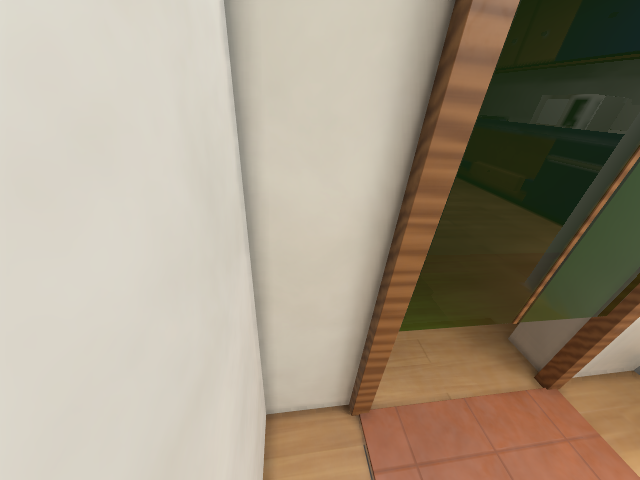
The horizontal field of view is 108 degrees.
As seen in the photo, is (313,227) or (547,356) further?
(547,356)

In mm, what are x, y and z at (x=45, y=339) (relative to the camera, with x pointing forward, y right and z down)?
(73, -86, 31)

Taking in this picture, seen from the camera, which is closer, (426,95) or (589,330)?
(426,95)

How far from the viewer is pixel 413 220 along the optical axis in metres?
0.47

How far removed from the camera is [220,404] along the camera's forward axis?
0.882ft

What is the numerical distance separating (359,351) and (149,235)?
0.75m

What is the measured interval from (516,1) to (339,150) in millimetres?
298

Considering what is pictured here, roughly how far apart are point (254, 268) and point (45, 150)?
47.0cm

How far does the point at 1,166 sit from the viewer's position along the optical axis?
2.46 inches

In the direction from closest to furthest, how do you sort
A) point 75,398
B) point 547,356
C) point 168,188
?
point 75,398 < point 168,188 < point 547,356

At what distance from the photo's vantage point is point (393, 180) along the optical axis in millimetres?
466

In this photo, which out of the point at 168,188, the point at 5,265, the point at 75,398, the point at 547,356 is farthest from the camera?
the point at 547,356

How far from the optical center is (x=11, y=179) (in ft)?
0.21

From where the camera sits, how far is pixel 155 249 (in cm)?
13.7

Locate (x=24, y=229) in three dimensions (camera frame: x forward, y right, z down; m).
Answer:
(0.068, -0.085, -0.003)

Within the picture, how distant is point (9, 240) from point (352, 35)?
427 mm

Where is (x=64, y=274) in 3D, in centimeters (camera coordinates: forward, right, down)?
(8.0, -8.7, 1.2)

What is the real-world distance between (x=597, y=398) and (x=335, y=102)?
162.0 centimetres

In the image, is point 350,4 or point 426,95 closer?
point 350,4

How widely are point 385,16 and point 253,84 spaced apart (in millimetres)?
212

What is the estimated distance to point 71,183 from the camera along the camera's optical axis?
0.08 metres

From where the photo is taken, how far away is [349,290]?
1.991ft

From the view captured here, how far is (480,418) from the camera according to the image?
2.991 feet
